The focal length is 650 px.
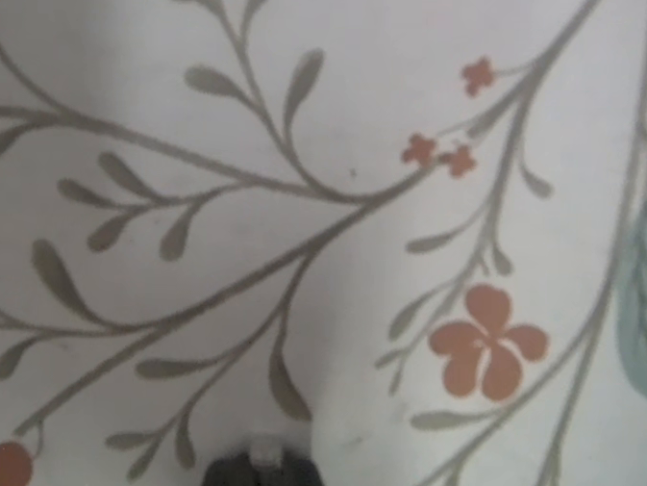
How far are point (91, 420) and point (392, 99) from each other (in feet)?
0.201

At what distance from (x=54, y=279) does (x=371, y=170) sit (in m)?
0.045

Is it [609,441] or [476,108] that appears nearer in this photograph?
[476,108]

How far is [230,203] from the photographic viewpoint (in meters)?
0.084

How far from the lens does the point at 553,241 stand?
9.0 centimetres

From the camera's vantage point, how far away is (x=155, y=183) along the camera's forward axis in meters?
0.083

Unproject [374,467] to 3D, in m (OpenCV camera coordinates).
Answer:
(0.007, 0.030, 0.103)

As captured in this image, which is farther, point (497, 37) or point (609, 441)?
point (609, 441)

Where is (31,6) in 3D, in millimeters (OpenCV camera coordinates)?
(-36, -27, 72)

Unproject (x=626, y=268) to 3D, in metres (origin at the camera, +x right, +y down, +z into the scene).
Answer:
(0.040, 0.002, 0.092)

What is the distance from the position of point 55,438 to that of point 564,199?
0.079 meters

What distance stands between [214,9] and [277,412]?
2.14 inches

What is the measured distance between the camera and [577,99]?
3.23 inches

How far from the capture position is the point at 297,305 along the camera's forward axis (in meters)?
0.091

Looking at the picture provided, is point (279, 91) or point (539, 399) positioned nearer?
point (279, 91)

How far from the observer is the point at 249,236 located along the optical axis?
8.7cm

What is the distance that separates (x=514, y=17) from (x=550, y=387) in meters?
0.049

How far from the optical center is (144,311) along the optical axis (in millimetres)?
90

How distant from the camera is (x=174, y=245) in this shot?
0.283 ft

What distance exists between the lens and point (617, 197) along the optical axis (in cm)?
8.8

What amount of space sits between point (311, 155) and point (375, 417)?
0.126 ft
